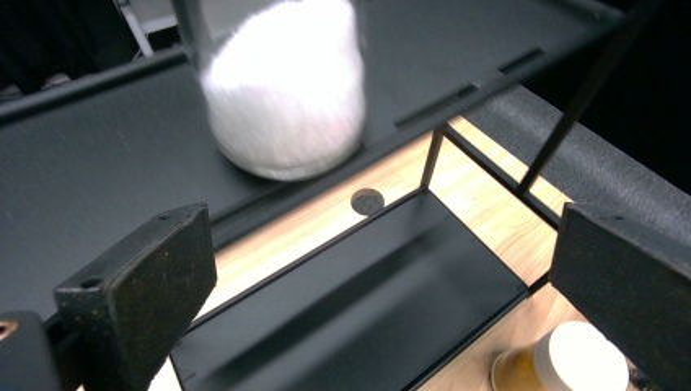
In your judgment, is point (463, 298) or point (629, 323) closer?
point (629, 323)

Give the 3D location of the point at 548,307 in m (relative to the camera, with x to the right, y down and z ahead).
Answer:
(0.249, 0.137, 0.432)

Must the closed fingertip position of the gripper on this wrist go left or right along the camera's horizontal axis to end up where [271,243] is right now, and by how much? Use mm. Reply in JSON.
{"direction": "left", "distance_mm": 112}

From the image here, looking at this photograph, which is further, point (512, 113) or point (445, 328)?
point (512, 113)

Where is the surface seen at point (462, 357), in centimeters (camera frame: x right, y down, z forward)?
(13.3, 18.5, 40.3)

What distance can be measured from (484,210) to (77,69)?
95.92 inches

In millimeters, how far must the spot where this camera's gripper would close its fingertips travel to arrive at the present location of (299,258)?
366

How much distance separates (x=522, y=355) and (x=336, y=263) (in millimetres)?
230

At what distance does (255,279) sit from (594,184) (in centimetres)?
135.9

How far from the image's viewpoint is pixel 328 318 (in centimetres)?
41.9

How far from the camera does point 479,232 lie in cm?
49.2

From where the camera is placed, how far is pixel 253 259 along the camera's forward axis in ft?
1.558

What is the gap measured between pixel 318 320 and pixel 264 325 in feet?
0.209

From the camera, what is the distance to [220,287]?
452 mm

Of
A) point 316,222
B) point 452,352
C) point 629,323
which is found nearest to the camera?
point 629,323

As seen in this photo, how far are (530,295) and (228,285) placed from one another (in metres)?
0.380

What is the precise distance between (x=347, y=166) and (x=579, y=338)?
24.5 cm

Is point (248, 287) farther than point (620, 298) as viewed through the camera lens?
Yes

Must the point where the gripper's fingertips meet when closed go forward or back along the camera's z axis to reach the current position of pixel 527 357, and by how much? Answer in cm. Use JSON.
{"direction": "forward", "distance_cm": 20.0}

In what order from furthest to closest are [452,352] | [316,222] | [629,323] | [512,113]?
[512,113], [316,222], [452,352], [629,323]

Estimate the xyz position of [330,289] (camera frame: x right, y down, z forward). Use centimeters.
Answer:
(-2.0, 11.6, 44.0)

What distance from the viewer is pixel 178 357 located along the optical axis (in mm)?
399

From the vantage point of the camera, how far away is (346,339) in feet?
1.329

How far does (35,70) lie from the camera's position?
78.37 inches

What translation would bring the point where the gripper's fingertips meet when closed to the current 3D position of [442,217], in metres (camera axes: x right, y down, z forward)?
(0.127, 0.023, 0.386)

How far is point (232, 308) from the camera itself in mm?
429

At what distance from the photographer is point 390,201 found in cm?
52.7
